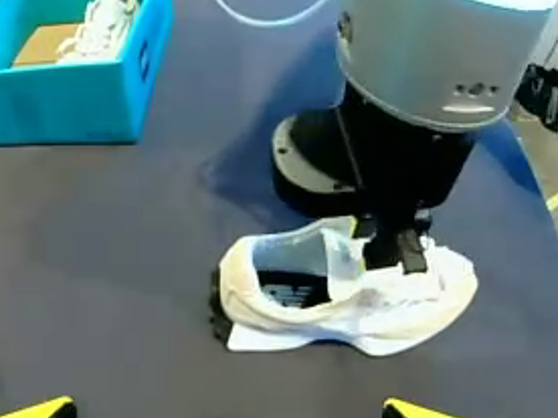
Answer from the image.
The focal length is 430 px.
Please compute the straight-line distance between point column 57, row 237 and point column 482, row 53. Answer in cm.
Approximately 48.0 cm.
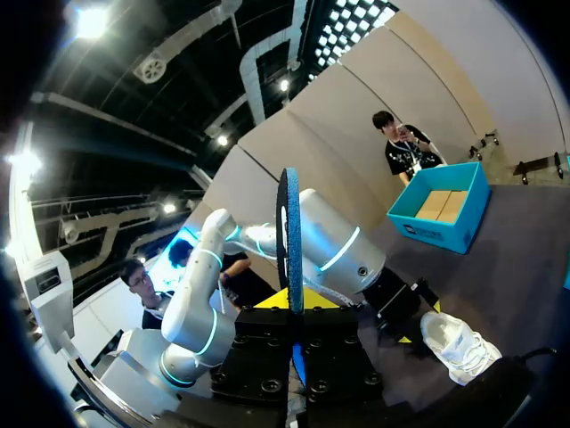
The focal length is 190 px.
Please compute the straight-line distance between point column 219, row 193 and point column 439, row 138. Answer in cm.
Approximately 250.7 cm.
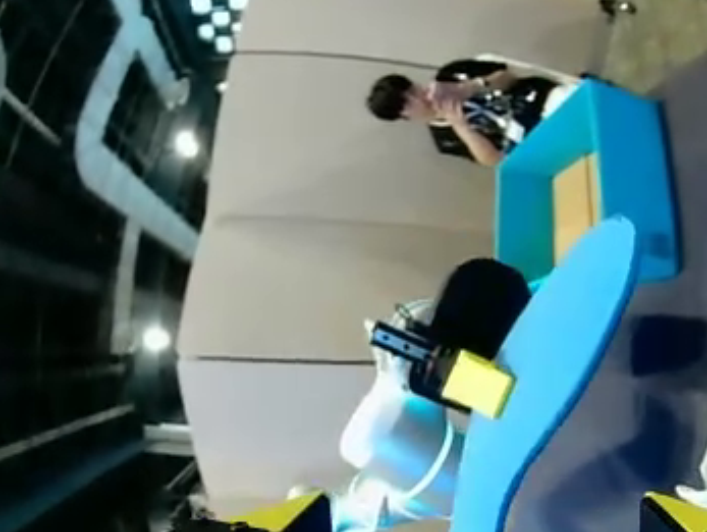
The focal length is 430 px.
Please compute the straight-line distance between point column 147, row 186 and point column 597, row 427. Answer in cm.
Approximately 619.4 cm.
